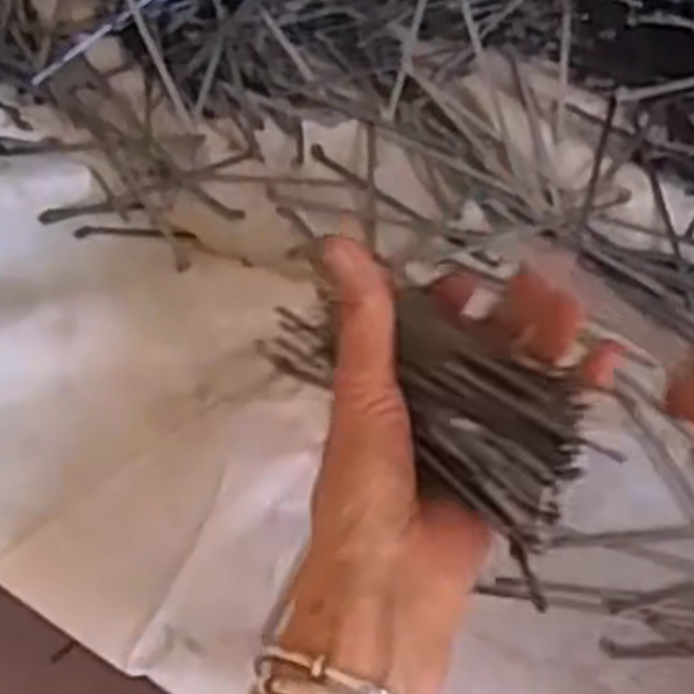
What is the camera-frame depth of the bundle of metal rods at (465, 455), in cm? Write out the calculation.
Opposite edges: (266, 348), (546, 606)
Physical size parallel to the image plane: about 14.2 cm
Apparent size = sqrt((546 - 266)^2 + (606 - 348)^2) = 381 px
Focal length: about 1240 px
Depth = focal length * physical size / apparent size = 1240 * 14.2 / 381 = 46.2 cm
